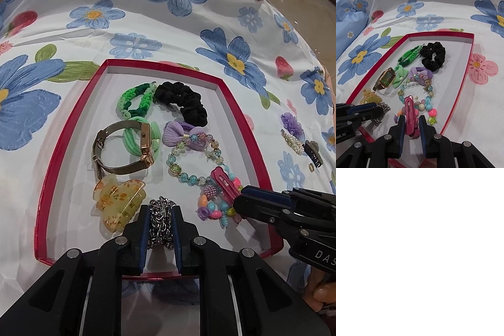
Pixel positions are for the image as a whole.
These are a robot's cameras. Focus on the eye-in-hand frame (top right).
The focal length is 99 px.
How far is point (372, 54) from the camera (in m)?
0.31
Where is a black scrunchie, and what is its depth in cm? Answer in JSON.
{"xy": [433, 56], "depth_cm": 18.6}
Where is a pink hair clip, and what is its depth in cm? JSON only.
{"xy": [410, 110], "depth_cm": 13.1}
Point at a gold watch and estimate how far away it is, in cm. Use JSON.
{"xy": [386, 78], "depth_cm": 18.6}
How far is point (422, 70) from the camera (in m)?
0.18
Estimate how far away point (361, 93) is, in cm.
22.6
